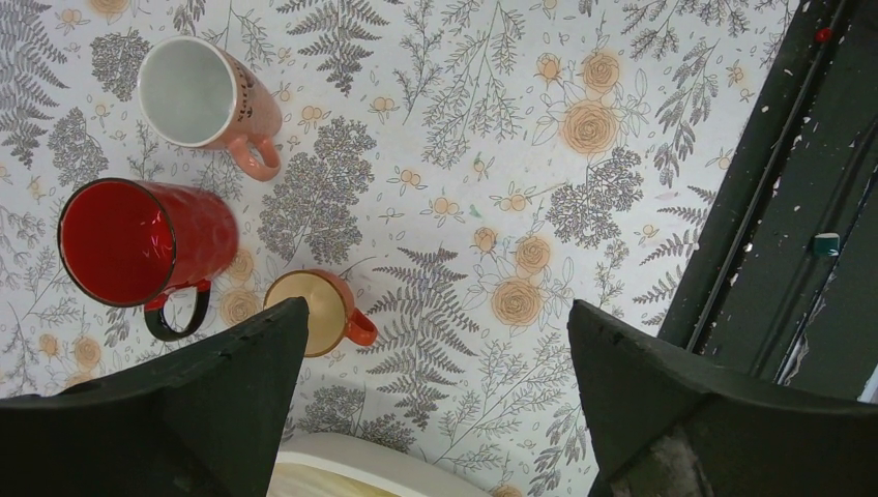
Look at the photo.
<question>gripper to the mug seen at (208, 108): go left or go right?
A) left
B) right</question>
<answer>A</answer>
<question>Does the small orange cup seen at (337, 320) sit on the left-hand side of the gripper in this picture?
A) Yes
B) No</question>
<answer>A</answer>
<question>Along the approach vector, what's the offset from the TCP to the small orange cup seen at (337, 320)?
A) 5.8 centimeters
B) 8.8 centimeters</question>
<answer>B</answer>
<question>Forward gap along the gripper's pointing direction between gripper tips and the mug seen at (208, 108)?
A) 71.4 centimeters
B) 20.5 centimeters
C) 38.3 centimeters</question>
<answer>B</answer>
